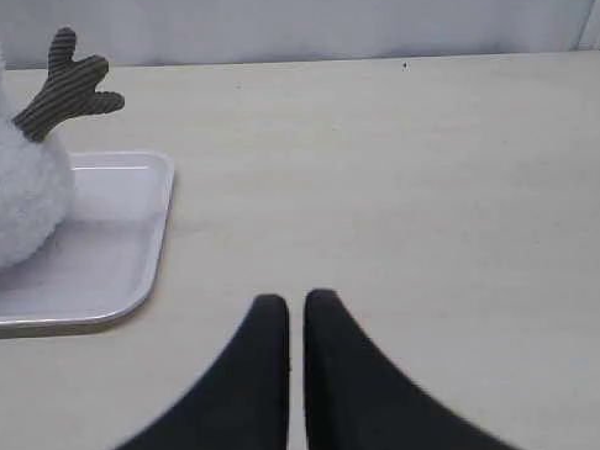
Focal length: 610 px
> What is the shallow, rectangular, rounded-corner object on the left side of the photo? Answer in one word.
Tray
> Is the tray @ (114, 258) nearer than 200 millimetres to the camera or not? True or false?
false
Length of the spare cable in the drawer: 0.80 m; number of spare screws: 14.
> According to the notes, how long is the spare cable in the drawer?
0.80 m
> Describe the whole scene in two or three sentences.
A pale, mostly empty surface stretches across the view, with a plain light background behind it. At the left is a shallow light-coloured container with a fluffy white object that has a dark, ribbed, branching piece like a twig arm. Two dark gripper fingers reach in from the bottom edge.
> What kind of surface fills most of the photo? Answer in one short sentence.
It is a flat, pale tabletop.
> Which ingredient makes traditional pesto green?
Basil
